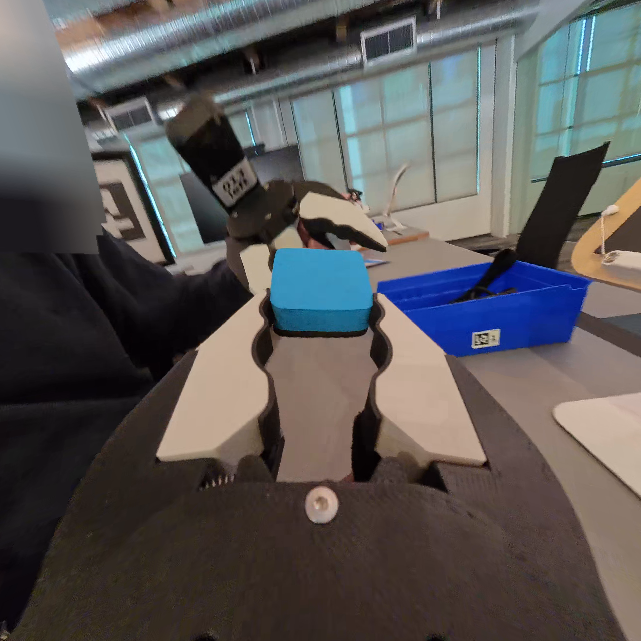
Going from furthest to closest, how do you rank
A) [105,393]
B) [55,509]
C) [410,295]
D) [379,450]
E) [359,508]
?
[410,295], [105,393], [55,509], [379,450], [359,508]

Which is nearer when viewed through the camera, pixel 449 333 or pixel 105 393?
pixel 105 393

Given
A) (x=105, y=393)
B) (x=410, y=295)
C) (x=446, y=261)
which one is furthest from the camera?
(x=446, y=261)

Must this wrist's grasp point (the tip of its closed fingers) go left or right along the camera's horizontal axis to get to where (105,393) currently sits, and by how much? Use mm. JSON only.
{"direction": "left", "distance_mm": 249}

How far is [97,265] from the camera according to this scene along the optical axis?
0.352 meters

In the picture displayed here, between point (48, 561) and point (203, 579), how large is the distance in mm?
29

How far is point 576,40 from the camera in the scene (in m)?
3.681

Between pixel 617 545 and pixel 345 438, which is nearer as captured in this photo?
pixel 617 545

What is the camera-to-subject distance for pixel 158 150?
4.703 meters

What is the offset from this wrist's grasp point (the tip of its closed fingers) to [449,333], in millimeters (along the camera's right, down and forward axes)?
(207, 36, 280)

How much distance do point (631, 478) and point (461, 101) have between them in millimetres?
5766

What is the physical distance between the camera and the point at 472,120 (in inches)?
171.25

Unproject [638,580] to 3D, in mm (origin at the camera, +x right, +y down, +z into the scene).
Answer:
(209, 171, 177)

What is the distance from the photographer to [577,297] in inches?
15.55

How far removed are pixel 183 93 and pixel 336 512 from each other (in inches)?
222.98

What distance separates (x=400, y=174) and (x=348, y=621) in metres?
2.536

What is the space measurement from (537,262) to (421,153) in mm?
4423

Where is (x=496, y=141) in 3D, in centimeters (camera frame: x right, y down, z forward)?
(282.6, -286.9, 430.7)

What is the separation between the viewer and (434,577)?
0.041 metres

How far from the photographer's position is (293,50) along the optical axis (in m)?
3.823

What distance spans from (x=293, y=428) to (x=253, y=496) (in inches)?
13.64

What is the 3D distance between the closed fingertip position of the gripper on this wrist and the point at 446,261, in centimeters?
111.3

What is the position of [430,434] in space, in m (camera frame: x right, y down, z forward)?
(0.027, 0.028, 0.066)

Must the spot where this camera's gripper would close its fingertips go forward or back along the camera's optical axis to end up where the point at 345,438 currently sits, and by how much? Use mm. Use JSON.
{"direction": "forward", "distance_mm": 187}

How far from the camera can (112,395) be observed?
0.318 metres

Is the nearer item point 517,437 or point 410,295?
point 517,437

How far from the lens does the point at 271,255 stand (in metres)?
0.220
